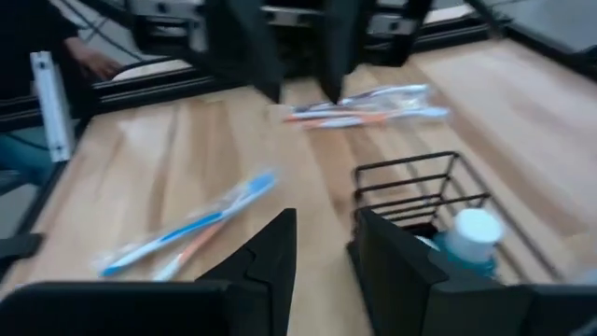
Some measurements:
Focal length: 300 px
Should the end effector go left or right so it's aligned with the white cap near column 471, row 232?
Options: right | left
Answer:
right
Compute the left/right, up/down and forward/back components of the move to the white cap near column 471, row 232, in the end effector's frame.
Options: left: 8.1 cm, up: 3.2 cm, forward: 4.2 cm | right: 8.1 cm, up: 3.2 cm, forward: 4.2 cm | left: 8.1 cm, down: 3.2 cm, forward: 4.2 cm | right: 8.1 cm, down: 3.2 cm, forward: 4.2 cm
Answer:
right: 8.1 cm, down: 3.2 cm, forward: 4.2 cm
